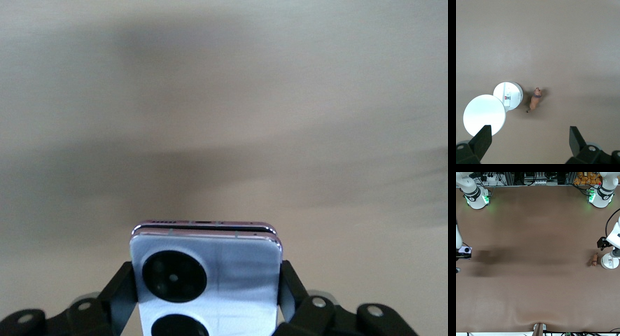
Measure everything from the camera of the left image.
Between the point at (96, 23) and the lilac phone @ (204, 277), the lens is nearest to the lilac phone @ (204, 277).
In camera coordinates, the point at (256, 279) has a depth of 13.5 cm.
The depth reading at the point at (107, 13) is 20.3 cm.
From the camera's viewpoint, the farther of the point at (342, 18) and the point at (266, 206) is the point at (266, 206).
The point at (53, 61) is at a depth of 22.2 cm.
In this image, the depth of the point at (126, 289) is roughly 13.2 cm.
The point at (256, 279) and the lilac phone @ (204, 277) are 2.6 cm apart.
